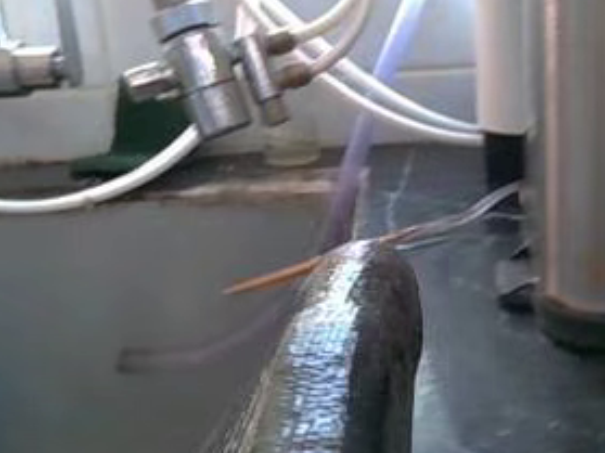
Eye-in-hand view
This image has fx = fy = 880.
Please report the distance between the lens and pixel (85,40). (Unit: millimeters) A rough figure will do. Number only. 521
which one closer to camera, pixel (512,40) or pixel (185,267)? pixel (512,40)
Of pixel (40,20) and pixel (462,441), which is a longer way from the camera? pixel (40,20)
